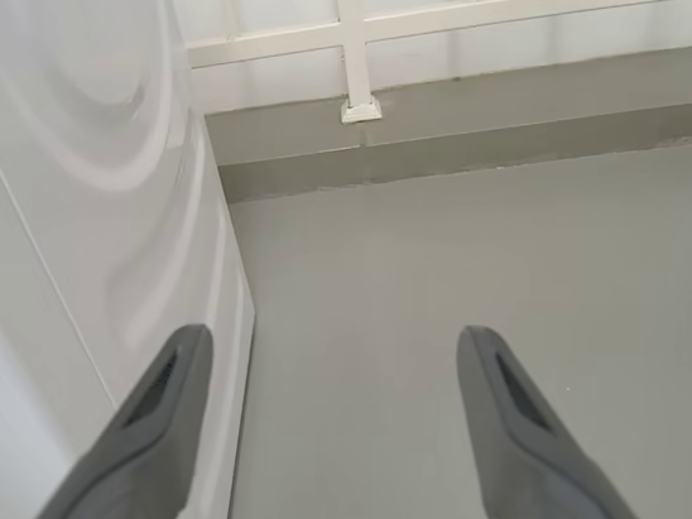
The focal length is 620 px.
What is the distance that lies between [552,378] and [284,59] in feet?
2.278

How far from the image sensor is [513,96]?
3.468ft

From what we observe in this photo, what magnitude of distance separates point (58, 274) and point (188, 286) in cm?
20.9

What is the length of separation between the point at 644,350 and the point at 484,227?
27.7 cm

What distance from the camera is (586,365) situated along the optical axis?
65.1 cm

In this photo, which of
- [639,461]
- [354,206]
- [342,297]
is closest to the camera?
[639,461]

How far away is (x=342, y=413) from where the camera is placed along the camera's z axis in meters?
0.641

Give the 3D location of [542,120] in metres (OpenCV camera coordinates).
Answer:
(0.303, -0.216, 0.976)

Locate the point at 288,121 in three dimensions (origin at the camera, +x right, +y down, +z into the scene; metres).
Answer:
(-0.103, -0.239, 1.067)

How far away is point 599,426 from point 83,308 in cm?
47.7

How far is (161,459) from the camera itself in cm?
7.5

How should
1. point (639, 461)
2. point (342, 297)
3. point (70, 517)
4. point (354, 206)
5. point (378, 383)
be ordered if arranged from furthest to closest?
1. point (354, 206)
2. point (342, 297)
3. point (378, 383)
4. point (639, 461)
5. point (70, 517)

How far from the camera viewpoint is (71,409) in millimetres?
302

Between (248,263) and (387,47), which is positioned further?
(387,47)

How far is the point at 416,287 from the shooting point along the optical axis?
0.785 meters

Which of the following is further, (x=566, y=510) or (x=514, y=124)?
(x=514, y=124)

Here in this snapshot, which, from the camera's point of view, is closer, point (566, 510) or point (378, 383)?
point (566, 510)

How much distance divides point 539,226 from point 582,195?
0.099 meters

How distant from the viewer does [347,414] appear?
0.641 meters

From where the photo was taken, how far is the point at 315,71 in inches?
41.78

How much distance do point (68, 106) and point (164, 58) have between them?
0.207 m

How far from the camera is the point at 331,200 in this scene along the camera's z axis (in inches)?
38.64

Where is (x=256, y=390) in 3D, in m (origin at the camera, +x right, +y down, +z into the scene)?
(-0.100, 0.145, 0.682)
